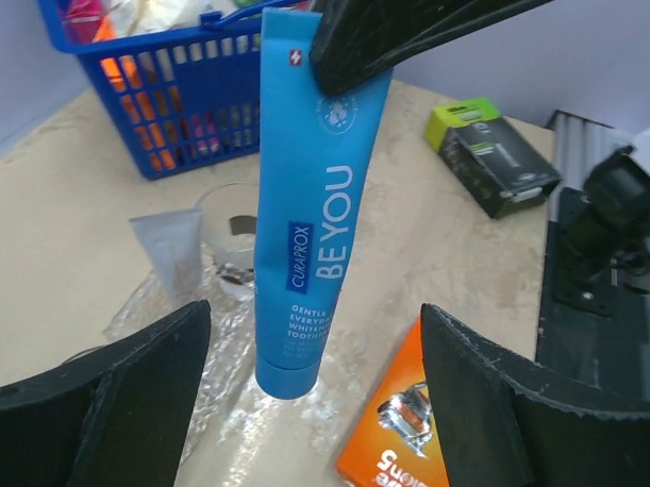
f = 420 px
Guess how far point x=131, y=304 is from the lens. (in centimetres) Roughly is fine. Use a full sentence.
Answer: From where the picture was taken, point x=131, y=304 is about 44 centimetres away.
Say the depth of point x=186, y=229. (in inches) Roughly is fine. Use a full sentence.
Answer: Along the camera's viewing axis, point x=186, y=229 is 12 inches out.
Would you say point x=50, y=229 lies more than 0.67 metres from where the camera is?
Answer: no
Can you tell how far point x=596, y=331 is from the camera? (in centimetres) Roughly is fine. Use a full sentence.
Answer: Point x=596, y=331 is at a depth of 46 centimetres.
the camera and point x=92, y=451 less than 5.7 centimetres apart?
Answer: no
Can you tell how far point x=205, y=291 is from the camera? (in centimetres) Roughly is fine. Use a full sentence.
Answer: The distance between the lens and point x=205, y=291 is 45 centimetres.
